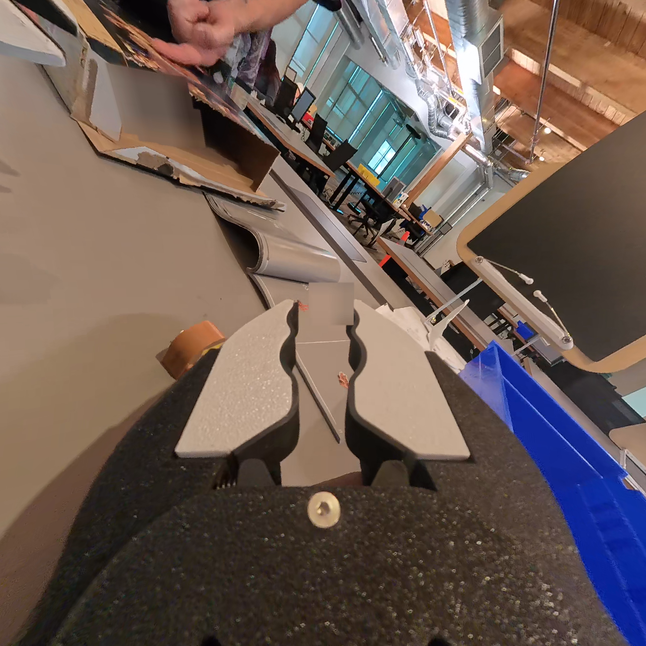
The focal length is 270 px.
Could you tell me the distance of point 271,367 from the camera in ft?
0.283

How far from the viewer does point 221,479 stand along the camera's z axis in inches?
2.41

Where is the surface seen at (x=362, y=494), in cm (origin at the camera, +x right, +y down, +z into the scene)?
(0.8, 3.3, 5.2)

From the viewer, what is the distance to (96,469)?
0.117 metres

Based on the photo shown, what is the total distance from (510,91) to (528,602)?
21.862 ft

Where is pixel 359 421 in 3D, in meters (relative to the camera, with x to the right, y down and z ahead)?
(0.010, 0.026, 0.070)

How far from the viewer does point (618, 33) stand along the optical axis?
2.895 metres

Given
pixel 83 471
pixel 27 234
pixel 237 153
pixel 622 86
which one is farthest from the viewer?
pixel 622 86

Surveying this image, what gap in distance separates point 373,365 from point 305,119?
6039mm

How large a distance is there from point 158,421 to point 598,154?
727mm

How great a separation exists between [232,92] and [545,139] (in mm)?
6620

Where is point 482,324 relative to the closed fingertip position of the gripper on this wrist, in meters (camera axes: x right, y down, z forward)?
(1.225, 0.021, 1.939)

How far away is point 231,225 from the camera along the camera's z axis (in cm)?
34.2

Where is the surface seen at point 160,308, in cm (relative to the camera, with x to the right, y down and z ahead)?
(-11.6, -1.1, 19.2)

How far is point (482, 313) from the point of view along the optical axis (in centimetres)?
241.4

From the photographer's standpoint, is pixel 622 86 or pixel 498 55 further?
pixel 498 55

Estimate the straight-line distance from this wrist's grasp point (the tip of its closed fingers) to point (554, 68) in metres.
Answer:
5.301

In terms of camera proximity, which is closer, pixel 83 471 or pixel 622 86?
pixel 83 471

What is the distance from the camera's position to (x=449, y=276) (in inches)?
129.09

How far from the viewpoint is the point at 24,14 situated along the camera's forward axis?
4.76 inches

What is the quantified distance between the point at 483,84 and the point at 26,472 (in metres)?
5.702

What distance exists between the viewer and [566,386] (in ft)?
6.482

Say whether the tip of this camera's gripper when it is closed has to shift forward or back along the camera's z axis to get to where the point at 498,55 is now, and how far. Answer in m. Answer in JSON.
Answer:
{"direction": "forward", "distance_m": 3.291}

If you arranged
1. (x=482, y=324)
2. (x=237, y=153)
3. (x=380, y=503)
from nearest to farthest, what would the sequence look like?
(x=380, y=503)
(x=237, y=153)
(x=482, y=324)

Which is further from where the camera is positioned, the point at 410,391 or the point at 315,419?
the point at 315,419

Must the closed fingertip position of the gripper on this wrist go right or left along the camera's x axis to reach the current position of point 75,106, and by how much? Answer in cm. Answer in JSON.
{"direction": "left", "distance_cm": 24.9}

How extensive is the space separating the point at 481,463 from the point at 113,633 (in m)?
0.070
